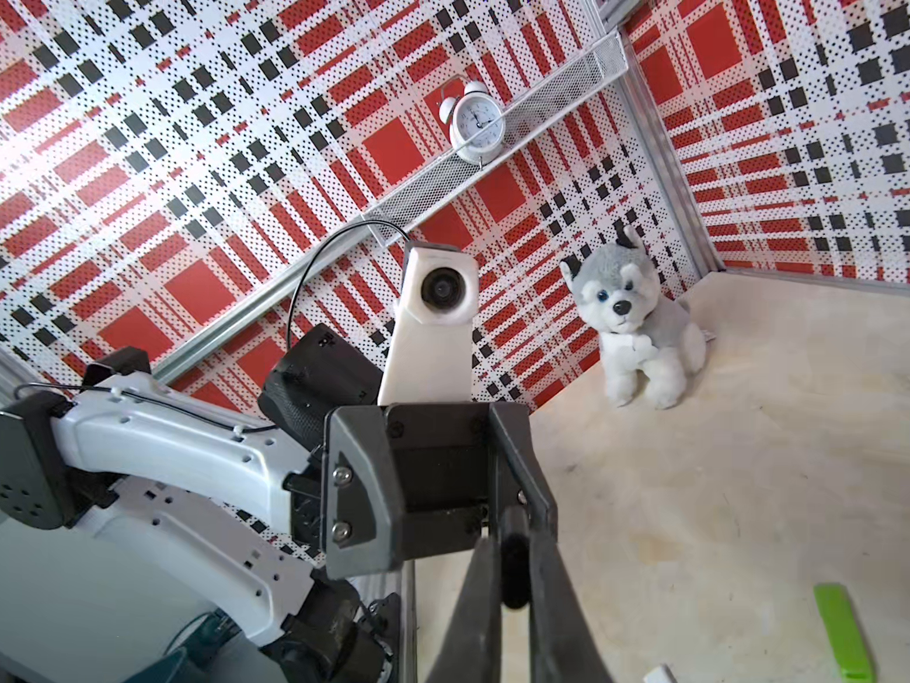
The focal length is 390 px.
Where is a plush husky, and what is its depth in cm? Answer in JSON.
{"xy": [654, 342], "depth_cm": 52.2}
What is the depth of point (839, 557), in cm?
30.9
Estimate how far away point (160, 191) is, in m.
0.573
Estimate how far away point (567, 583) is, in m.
0.076
